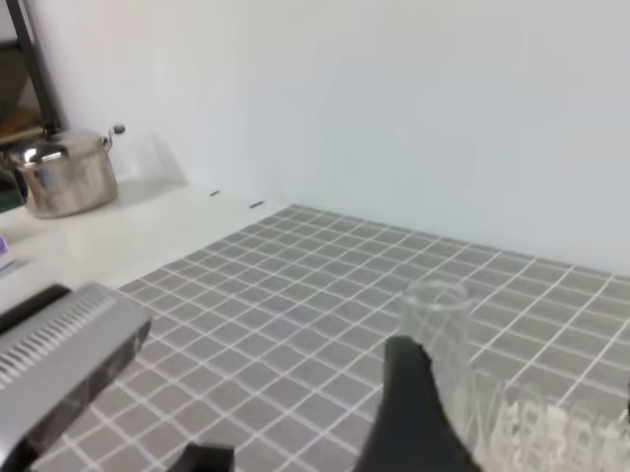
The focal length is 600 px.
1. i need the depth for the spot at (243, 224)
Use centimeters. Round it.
103 cm, roughly.
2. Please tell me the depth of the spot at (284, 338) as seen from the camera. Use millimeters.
Maybe 681 mm.
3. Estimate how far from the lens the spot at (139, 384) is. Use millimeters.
Depth: 634 mm.
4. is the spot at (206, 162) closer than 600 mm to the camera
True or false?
False.
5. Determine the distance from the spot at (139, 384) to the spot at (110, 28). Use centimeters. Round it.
My estimate is 94 cm.
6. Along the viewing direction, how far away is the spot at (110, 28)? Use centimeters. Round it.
129 cm, roughly.
